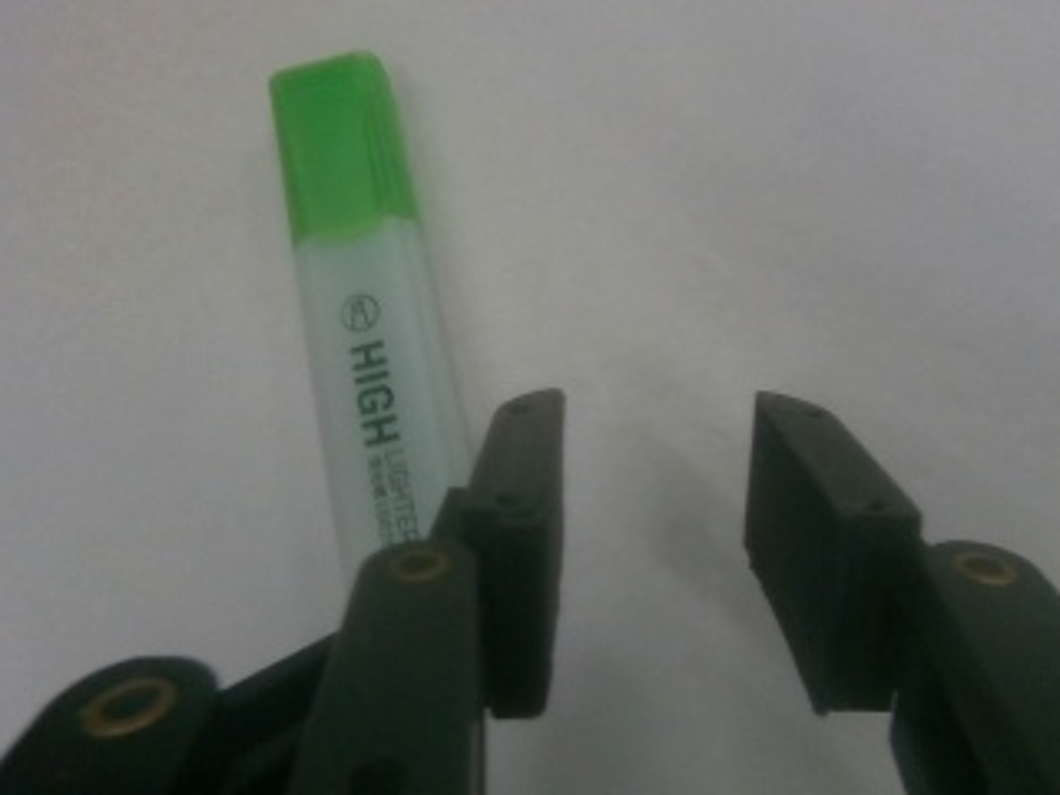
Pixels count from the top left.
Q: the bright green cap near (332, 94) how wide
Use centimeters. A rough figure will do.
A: 2cm
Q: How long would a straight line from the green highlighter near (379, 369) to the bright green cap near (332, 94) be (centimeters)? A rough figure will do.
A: 6cm
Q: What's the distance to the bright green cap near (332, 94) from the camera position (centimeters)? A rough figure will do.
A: 14cm
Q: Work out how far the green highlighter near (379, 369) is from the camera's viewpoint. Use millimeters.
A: 128mm
